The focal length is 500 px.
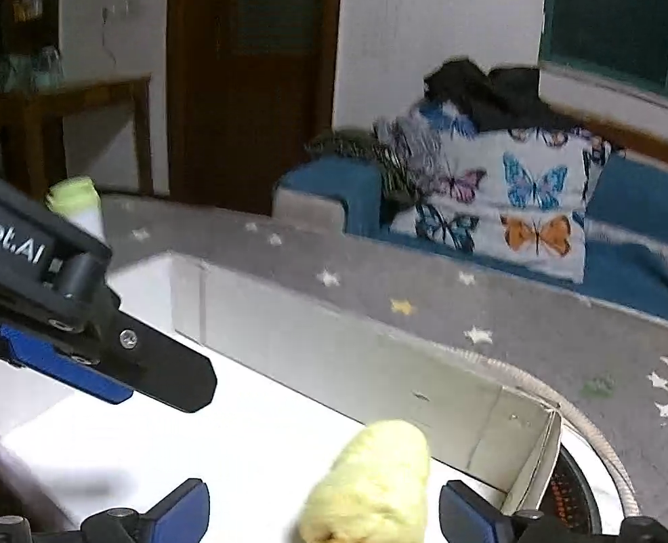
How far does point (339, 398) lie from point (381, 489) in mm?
119

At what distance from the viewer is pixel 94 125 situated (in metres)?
2.467

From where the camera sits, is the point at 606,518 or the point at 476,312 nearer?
the point at 606,518

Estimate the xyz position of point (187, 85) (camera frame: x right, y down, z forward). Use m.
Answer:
(-0.689, -0.924, 2.260)

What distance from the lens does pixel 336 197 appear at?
4.195ft

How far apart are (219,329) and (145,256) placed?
22.6cm

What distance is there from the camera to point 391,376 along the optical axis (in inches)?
11.17

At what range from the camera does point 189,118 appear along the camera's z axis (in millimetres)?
2345

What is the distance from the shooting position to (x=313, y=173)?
1395 millimetres

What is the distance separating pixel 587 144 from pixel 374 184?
27.77 inches

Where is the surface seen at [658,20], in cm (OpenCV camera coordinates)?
(154.9, -131.5, 186.8)

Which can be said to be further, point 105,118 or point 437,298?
point 105,118

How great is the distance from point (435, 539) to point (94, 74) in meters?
2.778

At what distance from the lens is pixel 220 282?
336mm

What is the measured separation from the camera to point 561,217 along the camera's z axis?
143.5cm

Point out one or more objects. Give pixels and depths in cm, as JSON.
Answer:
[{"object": "plush chick", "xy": [367, 504], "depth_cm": 18.6}]

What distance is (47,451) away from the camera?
0.256 metres

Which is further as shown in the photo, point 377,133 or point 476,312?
point 377,133
